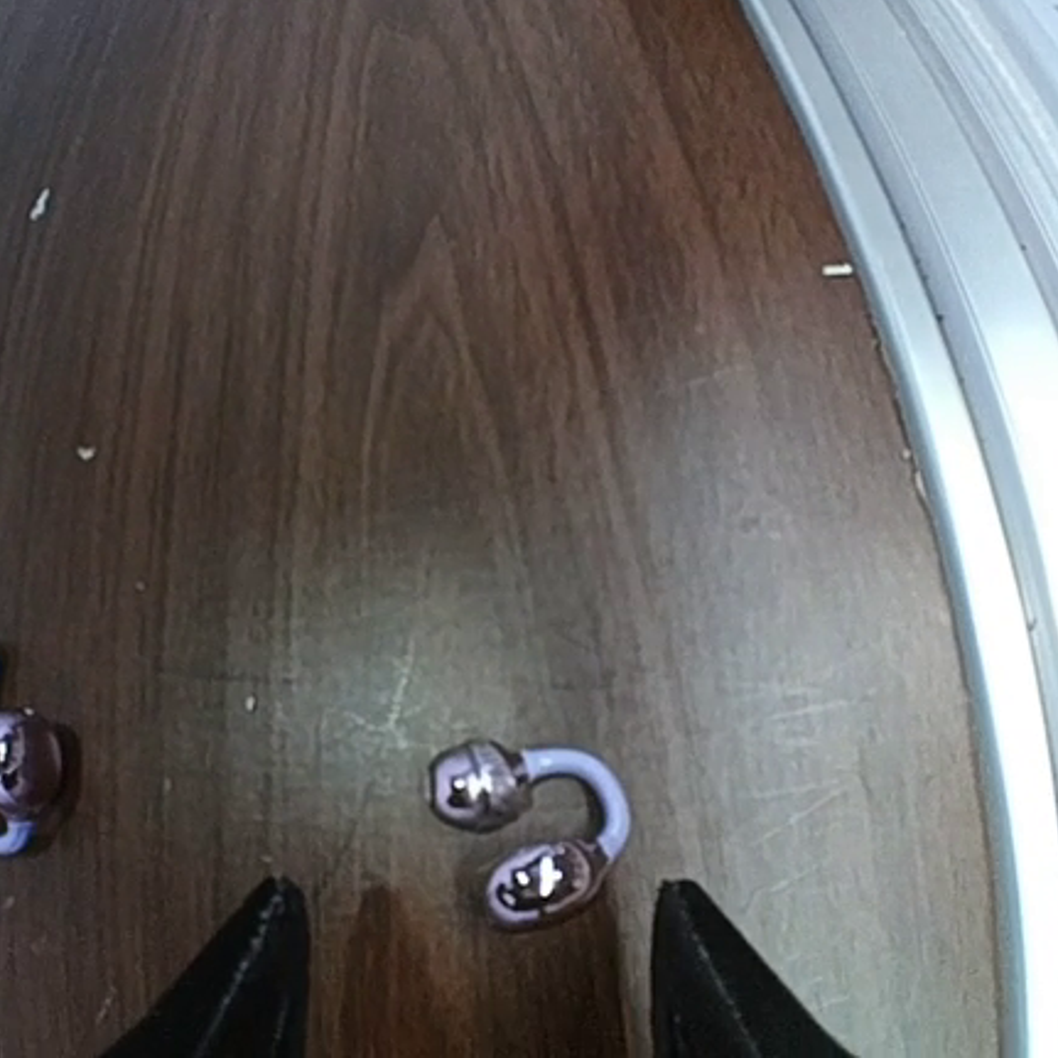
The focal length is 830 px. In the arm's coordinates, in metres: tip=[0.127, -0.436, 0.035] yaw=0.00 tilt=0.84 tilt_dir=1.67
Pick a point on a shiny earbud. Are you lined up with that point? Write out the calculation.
Shiny earbud: pixel (479, 781)
Where the gripper would land if it went straight down: (488, 913)
Offset right in the image: about -0.001 m
Offset up in the image: about 0.019 m
Image right, in the arm's axes = (cos(yaw), sin(yaw)) = (cos(0.00), sin(0.00)) = (1.000, 0.000)
Image up, in the arm's axes = (-sin(yaw), cos(yaw)) = (0.000, 1.000)
Move = offset right * image right + offset up * image up = -0.001 * (1.000, 0.000) + 0.019 * (0.000, 1.000) = (-0.001, 0.019) m
Goal = tip + move = (0.127, -0.436) + (-0.001, 0.019) = (0.126, -0.417) m
Length of the move = sqrt((-0.001)^2 + 0.019^2) = 0.019 m
Lined up (within 0.02 m)? 0.019 < 0.02, so yes
